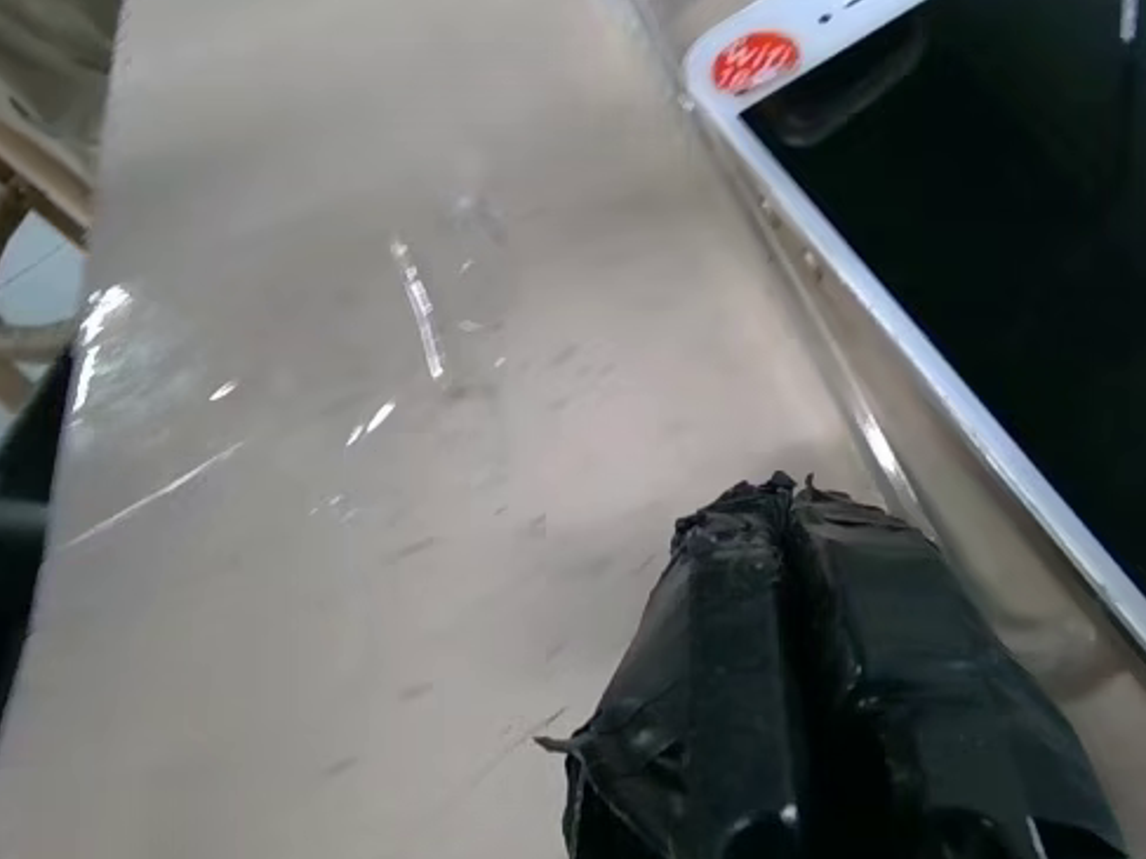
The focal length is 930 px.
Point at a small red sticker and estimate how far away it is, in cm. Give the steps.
Pixel: (756, 57)
Endpoints: (713, 80), (793, 40)
Apparent size = sqrt((793 - 713)**2 + (80 - 40)**2) = 89 px
True size ~ 1.3 cm
Depth = focal length * true size / apparent size = 930 * 1.3 / 89 = 13.6 cm
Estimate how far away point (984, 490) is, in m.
0.107
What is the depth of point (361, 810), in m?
0.109
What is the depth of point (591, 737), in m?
0.064
